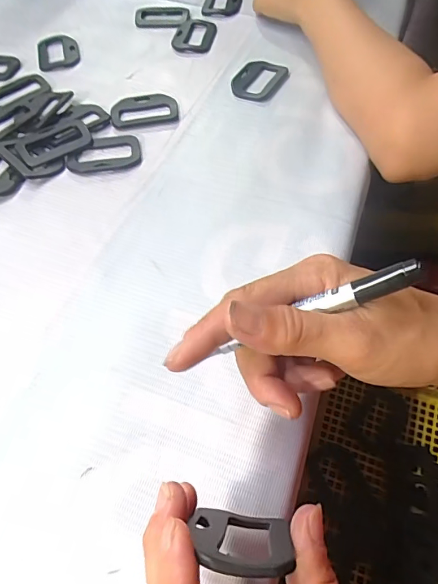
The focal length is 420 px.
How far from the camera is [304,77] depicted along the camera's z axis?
420 millimetres

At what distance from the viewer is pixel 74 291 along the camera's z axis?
28.9 centimetres

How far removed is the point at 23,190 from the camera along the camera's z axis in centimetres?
33.9

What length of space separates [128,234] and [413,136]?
0.741 ft

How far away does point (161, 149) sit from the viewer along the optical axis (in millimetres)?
365

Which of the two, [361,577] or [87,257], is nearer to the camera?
[87,257]

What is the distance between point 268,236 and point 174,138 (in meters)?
0.14

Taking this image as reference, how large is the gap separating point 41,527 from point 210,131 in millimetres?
319

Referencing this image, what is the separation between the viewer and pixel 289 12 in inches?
17.42

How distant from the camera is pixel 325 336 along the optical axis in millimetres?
169

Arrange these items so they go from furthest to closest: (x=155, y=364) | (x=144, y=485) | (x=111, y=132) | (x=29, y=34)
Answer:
(x=29, y=34), (x=111, y=132), (x=155, y=364), (x=144, y=485)

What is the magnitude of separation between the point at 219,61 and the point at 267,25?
3.28 inches

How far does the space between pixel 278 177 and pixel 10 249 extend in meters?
0.21

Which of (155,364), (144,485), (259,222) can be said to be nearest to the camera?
(144,485)

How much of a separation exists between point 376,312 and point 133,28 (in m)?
0.46

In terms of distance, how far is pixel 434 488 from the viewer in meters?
0.37

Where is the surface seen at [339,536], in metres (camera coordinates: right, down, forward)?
(0.101, 0.205, 0.354)

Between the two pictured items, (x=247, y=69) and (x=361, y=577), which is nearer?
(x=361, y=577)

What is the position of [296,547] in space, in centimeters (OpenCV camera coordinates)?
(2.8, 9.2, 15.2)

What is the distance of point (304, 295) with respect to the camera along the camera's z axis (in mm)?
185

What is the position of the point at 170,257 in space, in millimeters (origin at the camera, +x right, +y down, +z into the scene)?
(-35, -25, 302)

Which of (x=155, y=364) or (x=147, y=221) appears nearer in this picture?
(x=155, y=364)

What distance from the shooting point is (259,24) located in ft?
1.57
